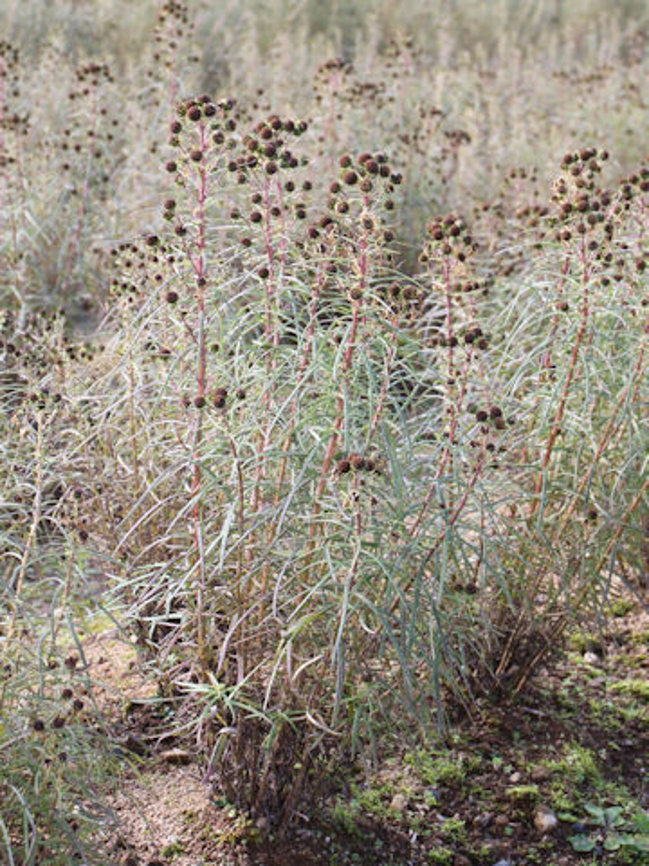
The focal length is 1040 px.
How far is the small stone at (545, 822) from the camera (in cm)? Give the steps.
Opposite edges: (544, 807), (544, 834)
True size ~ 8.1 cm
Apparent size = 834 - 807 = 27 px
Depth = focal length * true size / apparent size = 1040 * 8.1 / 27 = 312.0 cm
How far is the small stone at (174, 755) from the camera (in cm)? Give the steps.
Opposite edges: (161, 756), (191, 757)
True size ~ 8.9 cm
Apparent size = sqrt((191 - 161)**2 + (757 - 756)**2) = 30 px
Depth = focal length * true size / apparent size = 1040 * 8.9 / 30 = 308.5 cm
